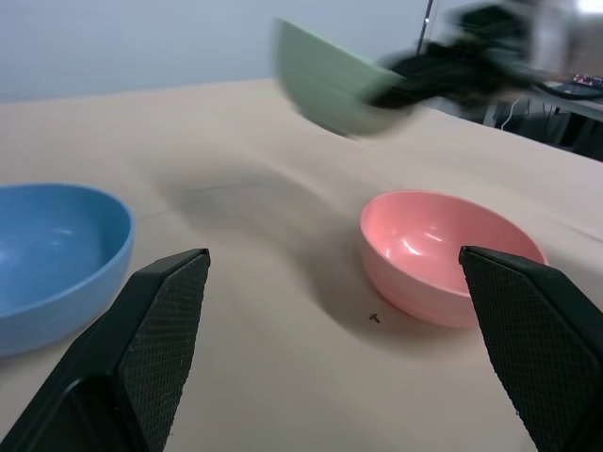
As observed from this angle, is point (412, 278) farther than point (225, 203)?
No

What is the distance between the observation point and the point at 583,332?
61 mm

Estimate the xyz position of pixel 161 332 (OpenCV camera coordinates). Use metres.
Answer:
(-0.026, 0.020, 0.070)

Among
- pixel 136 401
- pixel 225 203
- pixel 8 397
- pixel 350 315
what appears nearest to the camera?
pixel 136 401

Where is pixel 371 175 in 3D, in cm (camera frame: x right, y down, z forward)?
(8.9, -6.7, 47.5)

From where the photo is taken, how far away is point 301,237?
33.9 centimetres

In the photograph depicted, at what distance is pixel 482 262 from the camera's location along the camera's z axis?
0.300 feet

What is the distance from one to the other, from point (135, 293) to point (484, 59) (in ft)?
0.868

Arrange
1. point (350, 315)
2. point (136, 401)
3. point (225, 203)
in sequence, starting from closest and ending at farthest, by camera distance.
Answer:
point (136, 401) < point (350, 315) < point (225, 203)

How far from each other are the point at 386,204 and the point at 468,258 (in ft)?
0.726

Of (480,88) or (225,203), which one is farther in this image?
(225,203)

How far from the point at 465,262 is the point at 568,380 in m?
0.042

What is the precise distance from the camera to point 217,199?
0.384 metres

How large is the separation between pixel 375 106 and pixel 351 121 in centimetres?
2.3

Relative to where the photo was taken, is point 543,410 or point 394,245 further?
point 394,245

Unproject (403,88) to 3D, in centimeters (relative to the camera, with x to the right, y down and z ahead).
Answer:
(6.8, -9.3, 24.9)

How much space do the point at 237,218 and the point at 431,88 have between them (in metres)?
0.203

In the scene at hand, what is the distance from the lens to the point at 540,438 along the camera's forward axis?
0.225 ft

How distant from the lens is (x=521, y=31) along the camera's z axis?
0.241 m

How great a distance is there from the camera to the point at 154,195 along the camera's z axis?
1.237ft

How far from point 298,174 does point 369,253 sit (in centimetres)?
21.2

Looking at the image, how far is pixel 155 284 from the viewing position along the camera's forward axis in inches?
2.84

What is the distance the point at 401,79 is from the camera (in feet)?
0.813
